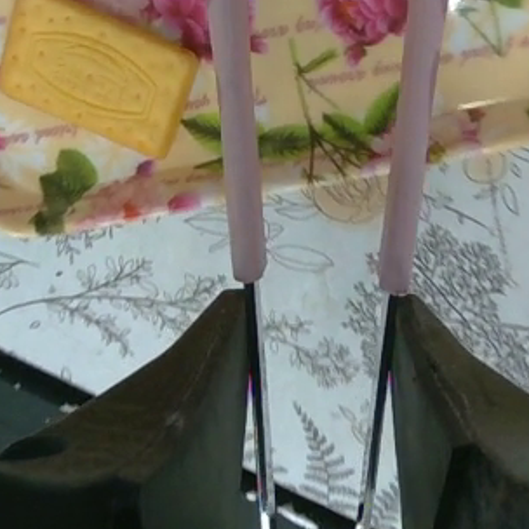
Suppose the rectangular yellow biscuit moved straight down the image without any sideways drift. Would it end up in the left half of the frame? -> yes
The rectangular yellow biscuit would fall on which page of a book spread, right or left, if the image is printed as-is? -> left
